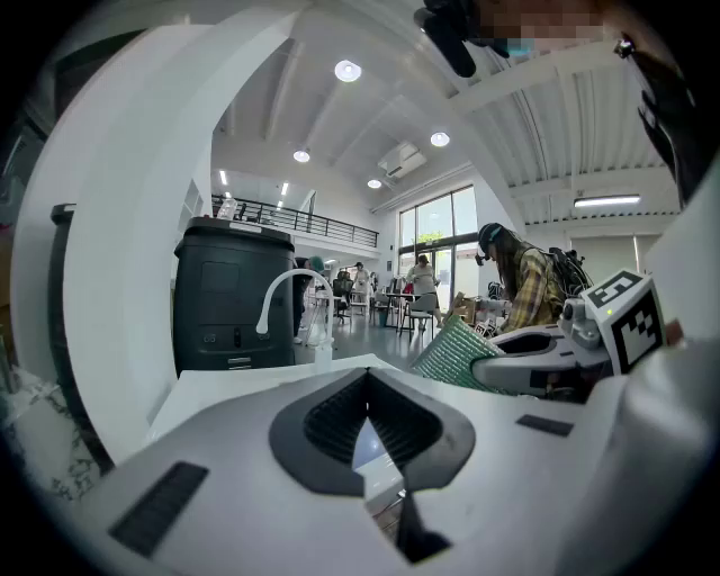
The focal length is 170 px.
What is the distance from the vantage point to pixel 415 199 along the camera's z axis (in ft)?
19.086

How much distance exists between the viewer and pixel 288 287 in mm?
804

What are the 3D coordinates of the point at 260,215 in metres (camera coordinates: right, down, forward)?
(-3.576, -2.402, 5.056)

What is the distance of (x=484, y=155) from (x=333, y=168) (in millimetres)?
5681

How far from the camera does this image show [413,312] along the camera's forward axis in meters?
2.766

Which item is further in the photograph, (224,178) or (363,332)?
(224,178)

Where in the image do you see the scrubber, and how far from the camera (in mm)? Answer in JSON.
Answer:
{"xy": [455, 352], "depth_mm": 160}

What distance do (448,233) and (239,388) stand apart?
601.2 centimetres

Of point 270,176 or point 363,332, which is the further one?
point 270,176

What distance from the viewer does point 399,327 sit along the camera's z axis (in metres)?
3.438

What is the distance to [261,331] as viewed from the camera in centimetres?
38.3

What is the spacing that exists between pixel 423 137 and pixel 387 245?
13.502 feet

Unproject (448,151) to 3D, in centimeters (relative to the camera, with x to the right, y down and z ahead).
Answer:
(261.1, -417.5, 413.9)

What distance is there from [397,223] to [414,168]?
7.347 feet

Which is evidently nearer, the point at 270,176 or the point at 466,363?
the point at 466,363

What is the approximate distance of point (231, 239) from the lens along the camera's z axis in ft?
1.953

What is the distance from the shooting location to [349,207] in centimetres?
656.1

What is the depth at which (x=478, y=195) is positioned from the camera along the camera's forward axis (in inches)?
151.89
